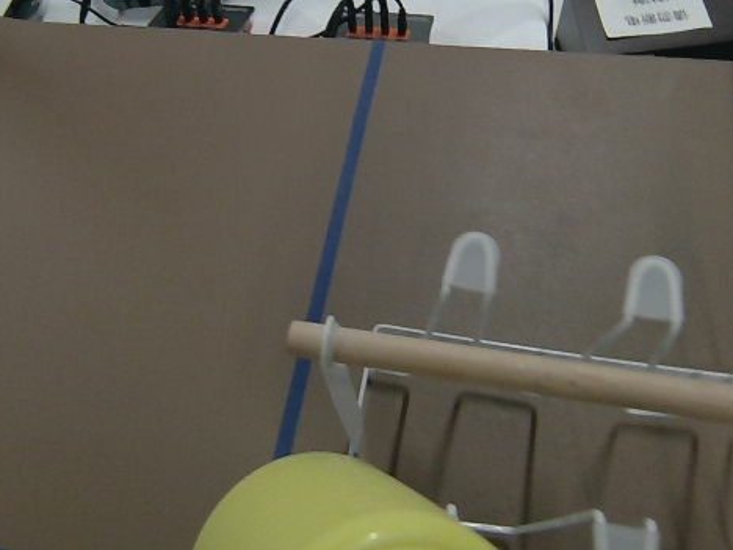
How far is point (259, 74) to point (680, 345) in cm? No need to be exact. Answer in JSON. -> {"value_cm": 34}
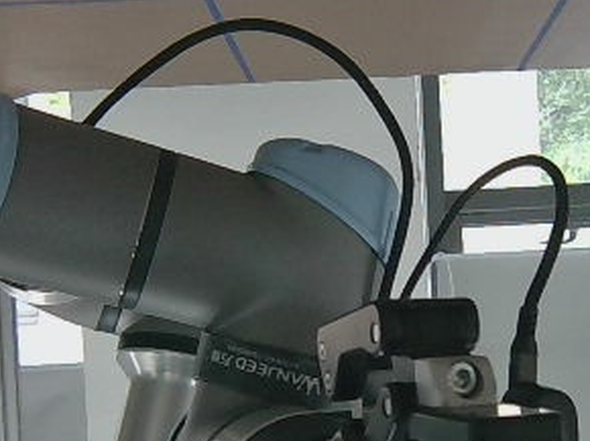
How far is point (265, 210) to point (96, 78) in cm? No need to be exact. Answer in JSON. -> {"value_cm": 100}
